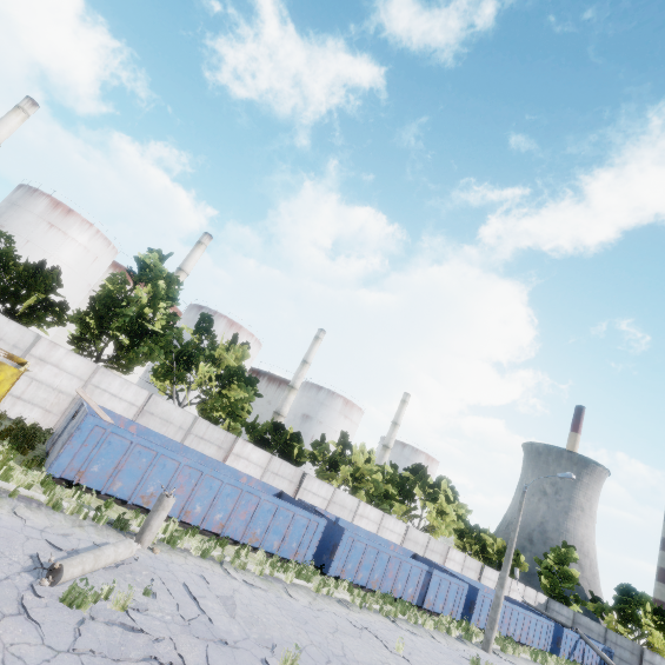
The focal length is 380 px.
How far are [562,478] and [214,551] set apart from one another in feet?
64.9

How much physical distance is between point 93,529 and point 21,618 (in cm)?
481

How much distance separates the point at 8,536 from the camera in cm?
793

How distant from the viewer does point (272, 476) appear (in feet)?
80.3

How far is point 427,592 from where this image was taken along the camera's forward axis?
22577 mm

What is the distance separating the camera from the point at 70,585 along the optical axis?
6773mm

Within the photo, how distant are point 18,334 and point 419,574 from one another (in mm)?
24282

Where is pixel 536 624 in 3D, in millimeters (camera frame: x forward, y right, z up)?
(29844, 15106, -21767)

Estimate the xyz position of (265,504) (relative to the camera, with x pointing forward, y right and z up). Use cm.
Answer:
(1647, -294, -739)

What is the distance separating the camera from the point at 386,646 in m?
13.6

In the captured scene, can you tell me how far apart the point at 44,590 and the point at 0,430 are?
10.9 meters

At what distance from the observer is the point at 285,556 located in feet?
55.9

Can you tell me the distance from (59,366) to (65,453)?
7445 mm

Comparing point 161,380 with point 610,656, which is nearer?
point 161,380

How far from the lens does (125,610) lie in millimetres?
7606

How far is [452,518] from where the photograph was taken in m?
37.8

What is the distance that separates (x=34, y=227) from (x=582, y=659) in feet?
220

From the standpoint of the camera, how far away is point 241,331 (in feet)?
179

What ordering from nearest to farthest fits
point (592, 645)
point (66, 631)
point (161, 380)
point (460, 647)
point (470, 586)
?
point (66, 631) < point (460, 647) < point (161, 380) < point (470, 586) < point (592, 645)

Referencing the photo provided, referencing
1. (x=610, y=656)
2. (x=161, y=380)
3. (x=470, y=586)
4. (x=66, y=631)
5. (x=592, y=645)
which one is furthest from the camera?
(x=610, y=656)

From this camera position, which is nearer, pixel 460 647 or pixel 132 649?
pixel 132 649

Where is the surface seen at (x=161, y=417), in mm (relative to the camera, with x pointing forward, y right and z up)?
(20328, -9330, -4598)
